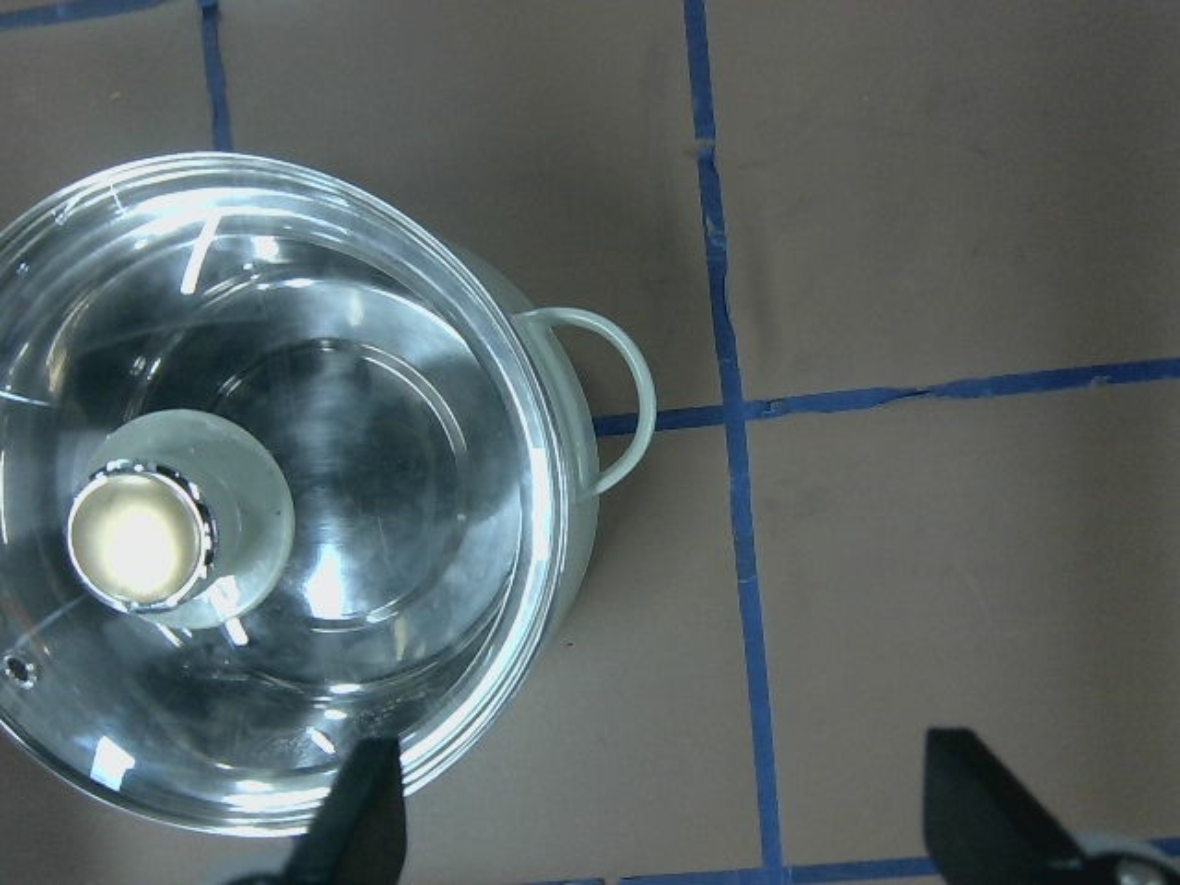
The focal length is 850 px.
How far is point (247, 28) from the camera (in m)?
0.428
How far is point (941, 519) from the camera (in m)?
0.419
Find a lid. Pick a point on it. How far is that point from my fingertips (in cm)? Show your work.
Where the fingertips would meet: pixel (658, 757), depth ≈ 16.0 cm
Lid: pixel (284, 493), depth ≈ 27.3 cm
Forward = object depth - fingertip depth = 27.3 - 16.0 = 11.3 cm
Right of the fingertips ≈ -11.2 cm
Down from the fingertips ≈ -4.2 cm
Total distance = sqrt(forward^2 + right^2 + down^2) = sqrt(11.3^2 + (-11.2)^2 + (-4.2)^2) = 16.5 cm
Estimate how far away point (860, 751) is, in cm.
42.7
